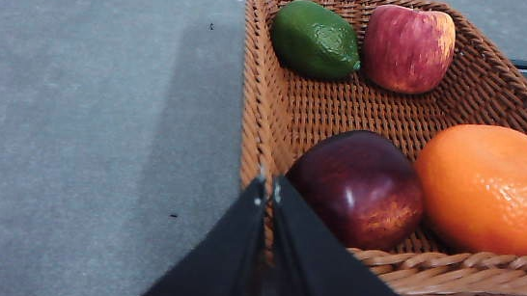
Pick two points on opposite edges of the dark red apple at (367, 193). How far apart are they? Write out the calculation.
True span ≈ 5.8 cm
Opposite edges: (323, 140), (405, 238)
Span in pixels = √((405 − 323)² + (238 − 140)²) = 128 px
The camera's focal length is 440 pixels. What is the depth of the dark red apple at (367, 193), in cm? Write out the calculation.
Depth = focal length × true span / span in pixels = 440 × 5.8 / 128 = 19.9 cm
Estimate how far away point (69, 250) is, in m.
0.231
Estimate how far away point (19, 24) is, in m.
0.421
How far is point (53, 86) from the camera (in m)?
0.347
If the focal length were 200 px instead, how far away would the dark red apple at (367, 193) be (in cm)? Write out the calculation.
Depth = focal length × true span / span in pixels = 200 × 5.8 / 128 = 9.1 cm
